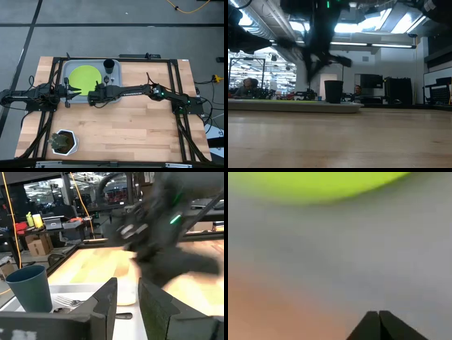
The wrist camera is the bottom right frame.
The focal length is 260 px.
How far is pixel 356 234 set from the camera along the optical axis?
0.185m

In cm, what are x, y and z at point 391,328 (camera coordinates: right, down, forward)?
(1.7, 2.4, 8.4)

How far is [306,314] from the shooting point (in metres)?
0.187

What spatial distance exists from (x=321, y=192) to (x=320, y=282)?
62mm

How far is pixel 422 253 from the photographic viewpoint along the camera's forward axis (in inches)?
6.79

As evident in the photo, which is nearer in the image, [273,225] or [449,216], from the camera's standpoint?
[449,216]

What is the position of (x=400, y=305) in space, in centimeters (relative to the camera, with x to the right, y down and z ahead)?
(4.0, 3.2, 17.0)

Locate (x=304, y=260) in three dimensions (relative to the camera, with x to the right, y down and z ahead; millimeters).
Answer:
(-25, 4, 191)

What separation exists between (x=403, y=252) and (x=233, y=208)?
0.429 feet

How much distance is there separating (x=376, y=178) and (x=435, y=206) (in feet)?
0.142

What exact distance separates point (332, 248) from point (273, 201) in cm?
5.7

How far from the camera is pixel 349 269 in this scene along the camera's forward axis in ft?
0.597

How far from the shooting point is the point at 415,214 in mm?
177

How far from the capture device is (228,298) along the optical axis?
0.669 ft

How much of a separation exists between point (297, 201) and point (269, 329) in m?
0.095

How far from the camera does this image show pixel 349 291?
18.0 centimetres

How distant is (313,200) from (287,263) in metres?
0.049

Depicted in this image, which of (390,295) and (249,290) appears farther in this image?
(249,290)

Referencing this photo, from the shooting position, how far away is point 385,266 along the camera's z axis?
6.96 inches

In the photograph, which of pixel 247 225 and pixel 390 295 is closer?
pixel 390 295

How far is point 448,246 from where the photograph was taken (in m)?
0.169
